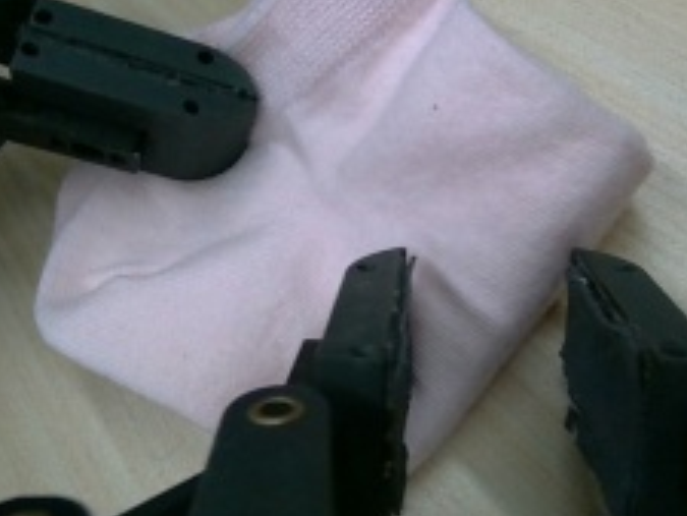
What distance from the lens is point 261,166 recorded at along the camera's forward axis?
135 mm

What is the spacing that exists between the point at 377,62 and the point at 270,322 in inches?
1.82

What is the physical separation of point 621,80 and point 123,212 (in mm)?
102

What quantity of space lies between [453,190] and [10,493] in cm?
11.1

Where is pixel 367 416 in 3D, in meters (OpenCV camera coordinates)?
(0.003, 0.017, 0.071)

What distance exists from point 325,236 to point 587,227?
0.138 ft

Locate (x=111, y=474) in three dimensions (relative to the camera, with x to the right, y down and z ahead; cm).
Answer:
(-4.4, 4.2, 13.6)

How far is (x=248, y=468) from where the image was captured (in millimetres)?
61

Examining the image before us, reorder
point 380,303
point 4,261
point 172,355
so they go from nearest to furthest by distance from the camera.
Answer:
point 380,303 → point 172,355 → point 4,261

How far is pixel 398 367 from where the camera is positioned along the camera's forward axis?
7.7 centimetres

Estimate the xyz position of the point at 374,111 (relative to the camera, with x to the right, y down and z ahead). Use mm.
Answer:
(5, -24, 110)

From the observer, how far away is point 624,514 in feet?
0.227

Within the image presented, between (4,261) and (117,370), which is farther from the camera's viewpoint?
(4,261)

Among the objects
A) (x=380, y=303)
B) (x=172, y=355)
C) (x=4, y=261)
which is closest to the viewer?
(x=380, y=303)

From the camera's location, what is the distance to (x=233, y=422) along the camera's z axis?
67 mm

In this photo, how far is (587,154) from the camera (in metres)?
0.089

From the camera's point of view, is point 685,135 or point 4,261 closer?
point 685,135

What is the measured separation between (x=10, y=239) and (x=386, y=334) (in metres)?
0.130

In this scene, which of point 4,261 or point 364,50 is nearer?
point 364,50

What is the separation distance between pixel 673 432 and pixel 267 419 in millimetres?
42

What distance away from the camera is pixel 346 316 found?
79 mm

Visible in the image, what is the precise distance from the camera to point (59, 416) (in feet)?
0.480

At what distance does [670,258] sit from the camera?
108mm
